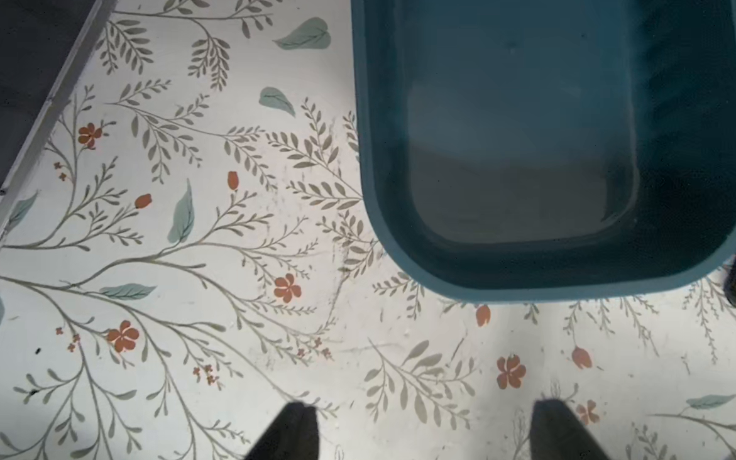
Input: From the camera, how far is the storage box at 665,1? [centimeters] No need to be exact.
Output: Approx. 19 centimeters.
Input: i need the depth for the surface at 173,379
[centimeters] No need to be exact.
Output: Approx. 25 centimeters.
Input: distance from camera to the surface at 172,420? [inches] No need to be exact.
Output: Approx. 10 inches.
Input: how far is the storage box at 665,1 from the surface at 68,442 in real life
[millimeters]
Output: Approx. 378 millimeters.
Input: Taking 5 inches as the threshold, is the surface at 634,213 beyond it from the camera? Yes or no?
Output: Yes.
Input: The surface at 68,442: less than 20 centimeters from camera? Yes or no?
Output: No.
